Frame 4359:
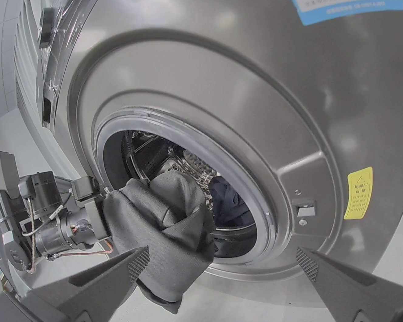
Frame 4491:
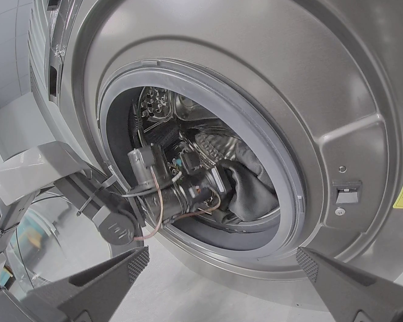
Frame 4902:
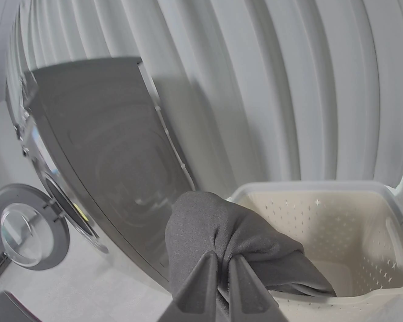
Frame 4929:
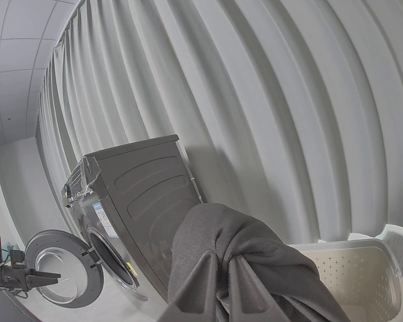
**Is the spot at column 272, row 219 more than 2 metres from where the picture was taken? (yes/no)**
No

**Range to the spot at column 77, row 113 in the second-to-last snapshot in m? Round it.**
Close to 0.33 metres.

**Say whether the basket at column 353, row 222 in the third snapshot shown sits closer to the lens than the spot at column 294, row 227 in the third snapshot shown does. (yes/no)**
Yes

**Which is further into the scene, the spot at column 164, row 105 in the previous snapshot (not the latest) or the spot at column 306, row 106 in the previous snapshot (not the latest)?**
The spot at column 164, row 105 in the previous snapshot (not the latest) is deeper.

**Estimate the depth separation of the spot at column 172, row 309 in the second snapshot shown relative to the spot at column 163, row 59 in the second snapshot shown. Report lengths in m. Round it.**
That's about 0.35 metres.

